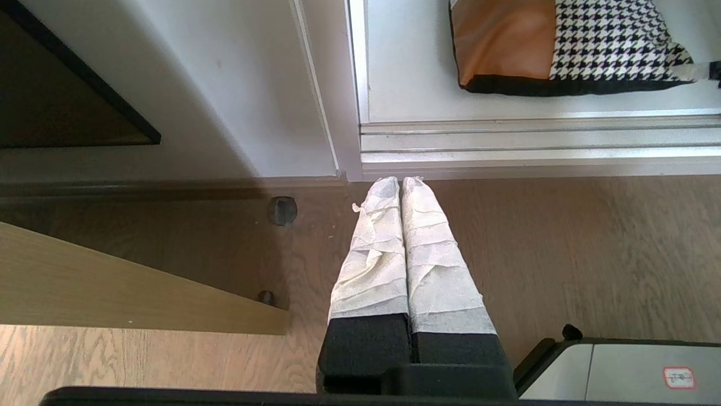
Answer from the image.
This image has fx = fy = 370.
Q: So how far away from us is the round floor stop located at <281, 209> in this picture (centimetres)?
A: 77.0 centimetres
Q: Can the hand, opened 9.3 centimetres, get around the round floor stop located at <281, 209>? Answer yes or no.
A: yes
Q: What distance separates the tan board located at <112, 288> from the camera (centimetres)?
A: 23.6 centimetres
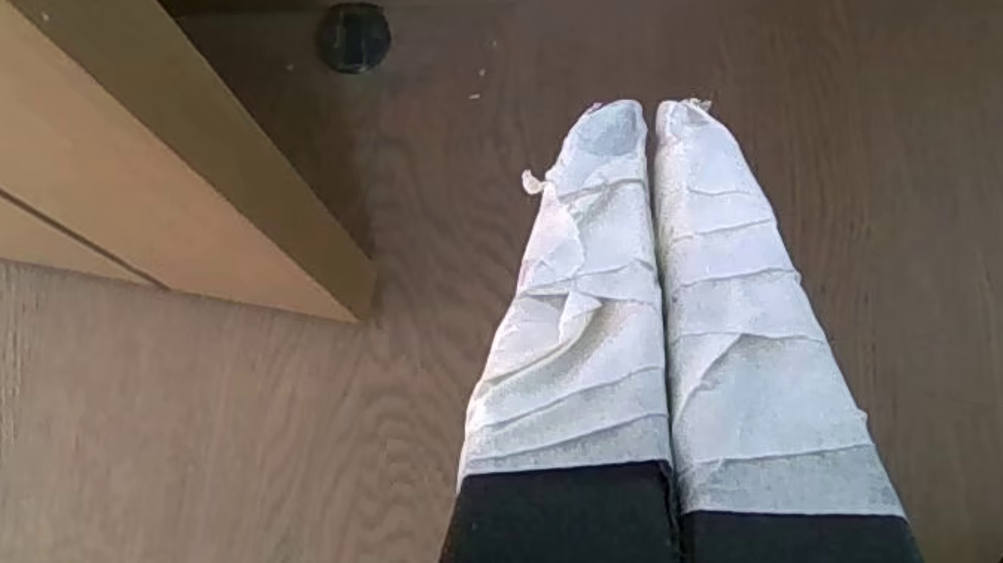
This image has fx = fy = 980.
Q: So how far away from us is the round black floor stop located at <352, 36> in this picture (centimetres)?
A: 82.1 centimetres
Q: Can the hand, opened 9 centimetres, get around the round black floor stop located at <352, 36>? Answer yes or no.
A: yes
